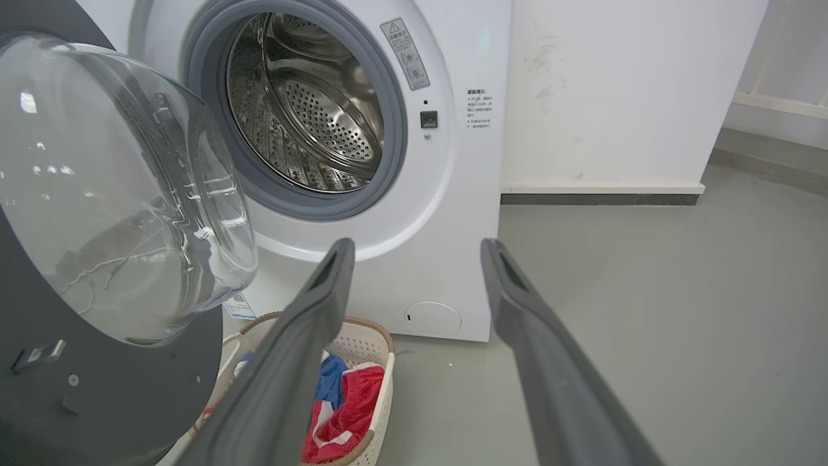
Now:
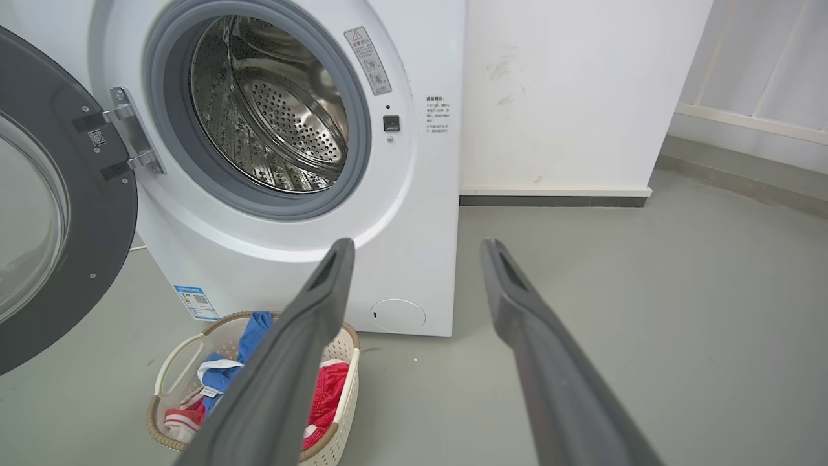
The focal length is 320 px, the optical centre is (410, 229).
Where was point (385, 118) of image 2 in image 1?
[423, 113]
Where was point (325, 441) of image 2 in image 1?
[361, 449]
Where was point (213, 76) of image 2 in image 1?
[249, 78]
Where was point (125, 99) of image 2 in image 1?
[166, 103]
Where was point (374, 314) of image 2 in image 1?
[408, 317]
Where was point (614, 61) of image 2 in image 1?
[665, 47]
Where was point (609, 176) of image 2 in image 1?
[658, 171]
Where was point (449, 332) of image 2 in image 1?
[486, 338]
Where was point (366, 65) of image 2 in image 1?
[403, 58]
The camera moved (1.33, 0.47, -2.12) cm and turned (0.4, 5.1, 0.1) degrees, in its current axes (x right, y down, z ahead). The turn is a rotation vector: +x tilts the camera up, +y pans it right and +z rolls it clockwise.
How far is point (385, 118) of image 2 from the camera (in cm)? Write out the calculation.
In image 1: (423, 113)
Lens distortion: small
Corrected for the turn = (423, 113) rotated by (-0.4, -5.1, -0.1) degrees = (394, 115)
Disparity in x = 394 − 385 = 9 px, too small to triangulate
Depth ≈ 44.4 cm
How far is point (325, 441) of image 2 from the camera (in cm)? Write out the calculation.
In image 1: (361, 449)
Lens distortion: small
Corrected for the turn = (361, 449) rotated by (-0.4, -5.1, -0.1) degrees = (331, 456)
Disparity in y = 456 − 441 = 15 px
Pixels from centre = 456 − 229 = 227 px
Depth = (focal length × move down − pixels from centre × move ahead) / disparity = (320 × 0.47 − 227 × (-2.12)) / 15 = (150.4 − (-481.24)) / 15 = 631.64 / 15 = 42.1 cm
